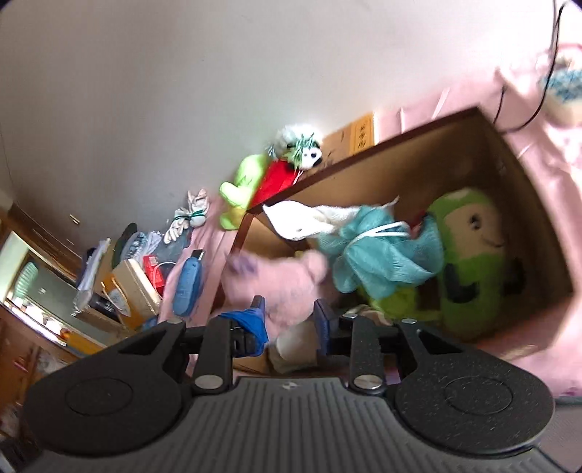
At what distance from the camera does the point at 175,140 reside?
2.286ft

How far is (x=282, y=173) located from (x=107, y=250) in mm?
974

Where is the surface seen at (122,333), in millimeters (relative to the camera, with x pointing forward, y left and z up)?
(1046, 797, -460)

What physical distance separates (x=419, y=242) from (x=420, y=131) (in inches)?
5.06

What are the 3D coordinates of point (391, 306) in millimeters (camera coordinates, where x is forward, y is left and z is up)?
(213, -86, -60)

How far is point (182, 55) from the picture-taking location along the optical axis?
0.481 meters

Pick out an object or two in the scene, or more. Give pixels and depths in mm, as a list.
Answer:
- green plush [469,255]: 185 mm

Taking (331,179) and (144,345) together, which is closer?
(144,345)

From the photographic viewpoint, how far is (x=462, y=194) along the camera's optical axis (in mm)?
213

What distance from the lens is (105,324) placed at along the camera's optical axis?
1014 millimetres

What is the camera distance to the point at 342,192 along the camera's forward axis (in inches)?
13.16

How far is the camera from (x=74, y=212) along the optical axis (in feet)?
3.979

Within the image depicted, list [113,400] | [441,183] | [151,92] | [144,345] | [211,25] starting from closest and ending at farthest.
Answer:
[113,400]
[144,345]
[441,183]
[211,25]
[151,92]

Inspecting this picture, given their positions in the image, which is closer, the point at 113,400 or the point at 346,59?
the point at 113,400

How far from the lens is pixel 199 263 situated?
65.7cm

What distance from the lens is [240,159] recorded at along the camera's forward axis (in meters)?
0.709

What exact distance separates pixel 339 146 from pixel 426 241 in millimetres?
383

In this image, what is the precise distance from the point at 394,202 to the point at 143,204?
99.3 centimetres
